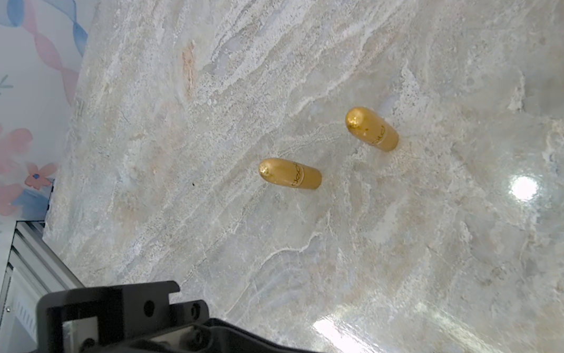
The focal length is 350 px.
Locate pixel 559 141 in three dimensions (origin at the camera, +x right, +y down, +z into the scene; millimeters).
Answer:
(182, -22, 218)

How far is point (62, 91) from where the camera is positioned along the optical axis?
58.1cm

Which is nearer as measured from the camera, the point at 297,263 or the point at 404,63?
the point at 404,63

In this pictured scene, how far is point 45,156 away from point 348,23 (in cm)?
51.2

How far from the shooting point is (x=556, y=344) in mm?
203

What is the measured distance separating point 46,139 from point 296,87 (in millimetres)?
445

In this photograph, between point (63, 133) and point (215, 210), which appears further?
point (63, 133)

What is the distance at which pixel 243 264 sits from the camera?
353 mm

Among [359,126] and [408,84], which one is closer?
[359,126]

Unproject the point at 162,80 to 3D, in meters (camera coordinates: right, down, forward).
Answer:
(-0.132, -0.097, 0.437)

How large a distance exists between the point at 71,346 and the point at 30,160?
0.552 meters

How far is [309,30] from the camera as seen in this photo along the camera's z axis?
13.07 inches

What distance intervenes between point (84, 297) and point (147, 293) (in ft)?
0.089

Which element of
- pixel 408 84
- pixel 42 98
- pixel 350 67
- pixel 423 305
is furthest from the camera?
pixel 42 98

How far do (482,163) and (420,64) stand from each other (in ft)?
0.279

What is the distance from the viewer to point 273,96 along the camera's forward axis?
0.348 m

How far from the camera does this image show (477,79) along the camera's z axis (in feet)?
0.820

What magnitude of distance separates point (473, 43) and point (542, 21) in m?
0.042

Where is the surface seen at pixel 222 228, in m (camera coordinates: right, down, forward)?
(-0.060, 0.052, 0.372)

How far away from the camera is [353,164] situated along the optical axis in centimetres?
29.7

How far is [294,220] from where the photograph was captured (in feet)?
1.063

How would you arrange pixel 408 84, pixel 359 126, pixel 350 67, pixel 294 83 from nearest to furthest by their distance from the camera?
1. pixel 359 126
2. pixel 408 84
3. pixel 350 67
4. pixel 294 83

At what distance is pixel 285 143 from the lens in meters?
0.337
